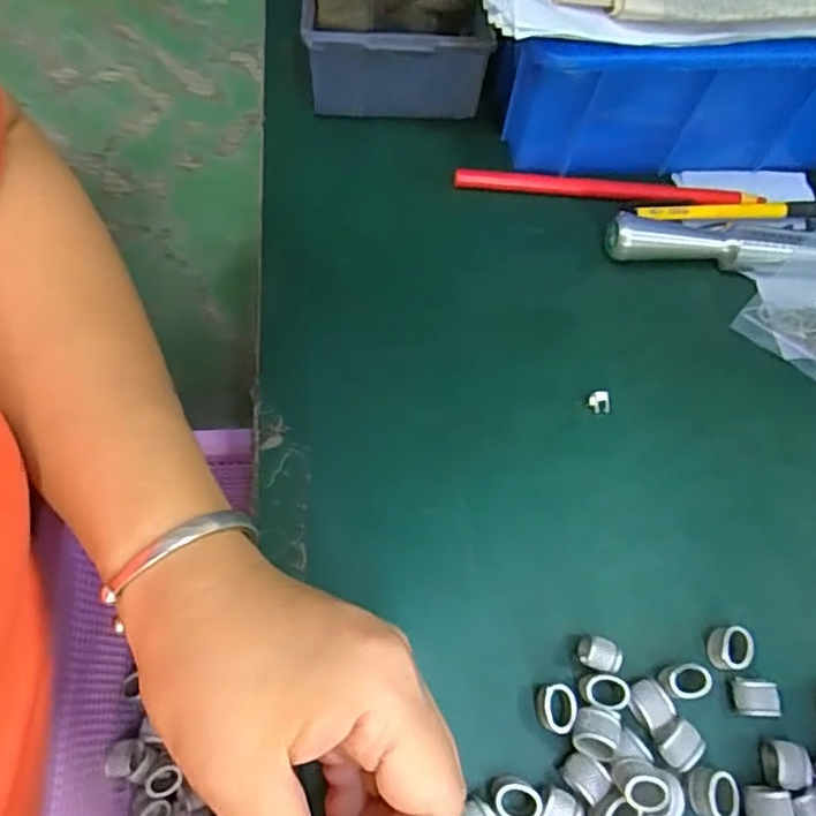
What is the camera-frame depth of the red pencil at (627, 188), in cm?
34.8
